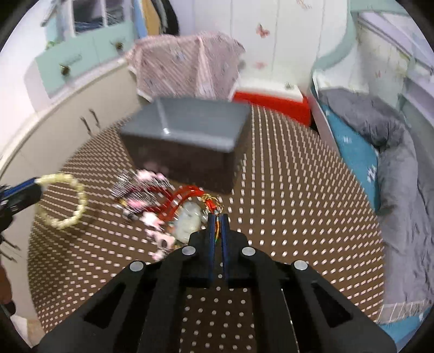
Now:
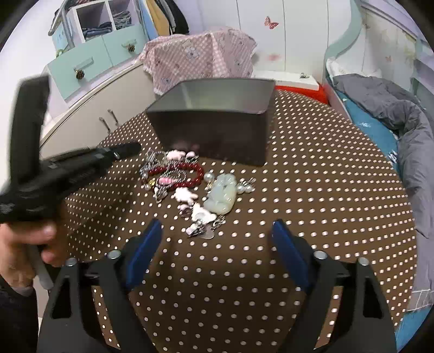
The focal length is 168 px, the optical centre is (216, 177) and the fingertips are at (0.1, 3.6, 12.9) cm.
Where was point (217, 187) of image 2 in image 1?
[183, 216]
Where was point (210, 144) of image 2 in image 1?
[180, 169]
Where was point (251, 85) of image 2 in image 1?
[227, 111]
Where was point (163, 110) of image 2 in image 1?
[134, 134]
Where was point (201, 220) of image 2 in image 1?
[166, 247]
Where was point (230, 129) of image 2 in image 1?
[199, 157]
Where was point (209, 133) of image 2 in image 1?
[179, 158]
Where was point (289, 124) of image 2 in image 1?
[262, 147]
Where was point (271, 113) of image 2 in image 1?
[244, 142]
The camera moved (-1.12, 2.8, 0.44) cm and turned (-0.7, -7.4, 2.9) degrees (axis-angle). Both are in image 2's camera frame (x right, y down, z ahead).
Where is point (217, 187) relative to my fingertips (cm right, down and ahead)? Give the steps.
In image 1: (183, 216)
Lens distortion: small
Corrected for the turn = (183, 216) rotated by (0.7, 7.4, -2.9) degrees = (207, 214)
Disparity in y = 214 - 187 = 27 px
Pixels from centre = 214 - 177 = 37 px
Depth = (focal length * move down - pixels from centre * move ahead) / disparity = (168 * 2.8 - 37 * 0.44) / 27 = (470.4 - 16.28) / 27 = 454.12 / 27 = 16.8 cm
Right of the camera = (x - centre x) * depth / focal length = (217 - 216) * 16.8 / 168 = 0.1 cm
Down from the camera = (y - centre y) * depth / focal length = (187 - 177) * 16.8 / 168 = 1.0 cm
Offset = (right, down, depth) - fingertips = (0.1, 1.0, 16.8) - (0.1, 3.6, 12.9) = (0.0, -2.6, 3.9) cm
Between the fingers? no
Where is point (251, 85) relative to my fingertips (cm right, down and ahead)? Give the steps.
In image 1: (227, 111)
Lens distortion: too large to triangulate
Estimated depth ≈ 17.9 cm
Right of the camera ≈ 4.2 cm
Down from the camera ≈ -11.2 cm
Offset = (right, down, depth) - fingertips = (4.2, -11.2, 17.9) - (0.1, 3.6, 12.9) = (4.1, -14.8, 5.0) cm
Between the fingers? no
